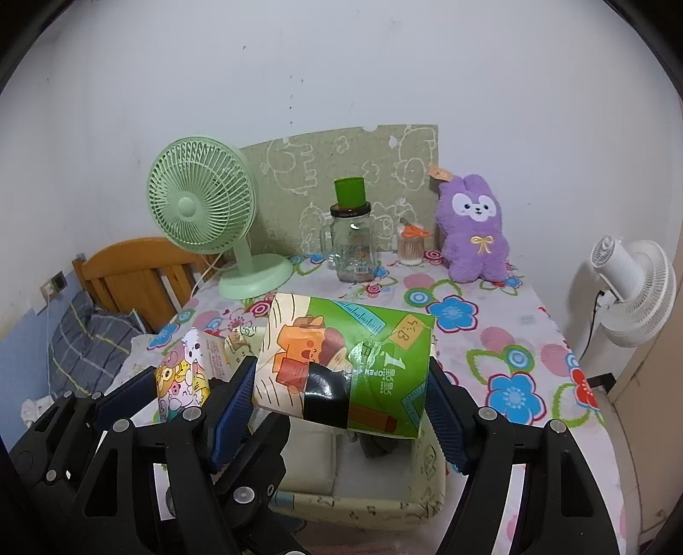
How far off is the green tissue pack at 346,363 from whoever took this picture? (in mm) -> About 98 mm from the camera.
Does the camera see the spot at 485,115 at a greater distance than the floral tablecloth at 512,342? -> Yes
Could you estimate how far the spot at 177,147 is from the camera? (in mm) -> About 309 mm.
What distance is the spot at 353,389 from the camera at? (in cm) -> It's roughly 9.4 cm from the lens.
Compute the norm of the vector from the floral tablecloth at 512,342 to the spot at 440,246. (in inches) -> Around 12.5 in, point to point.
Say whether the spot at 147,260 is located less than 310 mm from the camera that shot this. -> No
